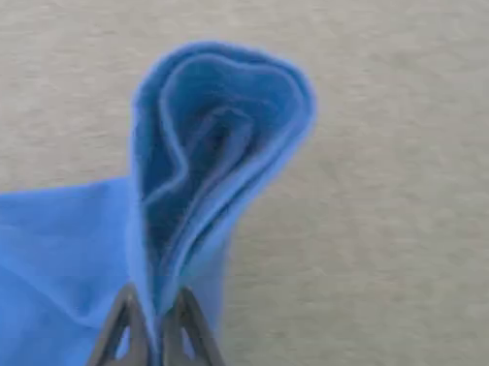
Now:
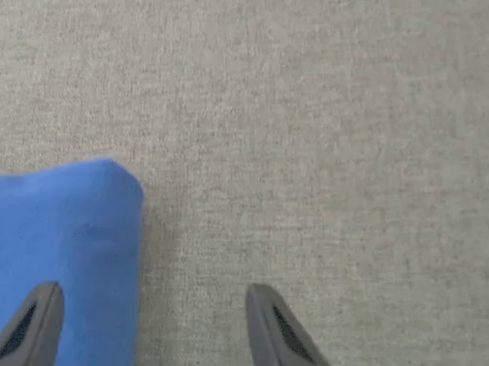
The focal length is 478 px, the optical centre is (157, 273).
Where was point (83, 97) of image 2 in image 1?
out of view
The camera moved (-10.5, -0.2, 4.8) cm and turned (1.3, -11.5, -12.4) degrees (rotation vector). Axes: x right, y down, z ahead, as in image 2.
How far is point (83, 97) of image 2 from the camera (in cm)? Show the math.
Same point in image 1: out of view, so can't triangulate
Depth by eye ≈ 19.2 cm
